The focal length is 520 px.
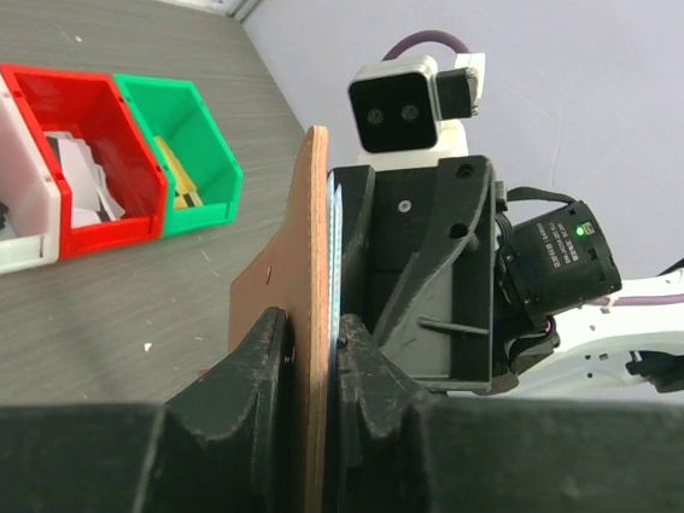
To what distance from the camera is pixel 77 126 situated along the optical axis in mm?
572

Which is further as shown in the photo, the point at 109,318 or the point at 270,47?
the point at 270,47

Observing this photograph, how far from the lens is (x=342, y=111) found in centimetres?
95.4

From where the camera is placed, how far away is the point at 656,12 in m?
0.706

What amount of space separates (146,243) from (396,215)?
41.7cm

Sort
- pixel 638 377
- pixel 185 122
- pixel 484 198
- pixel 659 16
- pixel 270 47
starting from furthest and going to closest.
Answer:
pixel 270 47 > pixel 659 16 > pixel 185 122 > pixel 638 377 > pixel 484 198

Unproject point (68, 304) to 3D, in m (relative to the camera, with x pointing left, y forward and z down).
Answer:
(0.259, 0.478, 0.046)

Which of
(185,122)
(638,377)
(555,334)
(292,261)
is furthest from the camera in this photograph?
(185,122)

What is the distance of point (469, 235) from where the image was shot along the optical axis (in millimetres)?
211

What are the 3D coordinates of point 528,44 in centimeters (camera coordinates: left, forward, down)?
(-27.7, 78.7, -31.6)

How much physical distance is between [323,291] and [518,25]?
80.8 centimetres

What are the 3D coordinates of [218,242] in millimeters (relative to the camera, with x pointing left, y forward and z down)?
(160, 669, -19)

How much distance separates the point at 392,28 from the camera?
0.878m

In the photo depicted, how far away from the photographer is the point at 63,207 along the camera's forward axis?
1.449 ft

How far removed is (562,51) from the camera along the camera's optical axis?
0.767 metres

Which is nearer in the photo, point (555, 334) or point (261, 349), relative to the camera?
point (261, 349)

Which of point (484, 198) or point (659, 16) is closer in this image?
point (484, 198)

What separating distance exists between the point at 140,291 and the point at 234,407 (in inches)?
19.97

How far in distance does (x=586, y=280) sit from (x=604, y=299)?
0.134m

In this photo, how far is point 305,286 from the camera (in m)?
0.117

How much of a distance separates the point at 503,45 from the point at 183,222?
55.6cm

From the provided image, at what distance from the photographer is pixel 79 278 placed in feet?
1.639

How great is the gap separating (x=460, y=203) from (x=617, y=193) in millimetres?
658
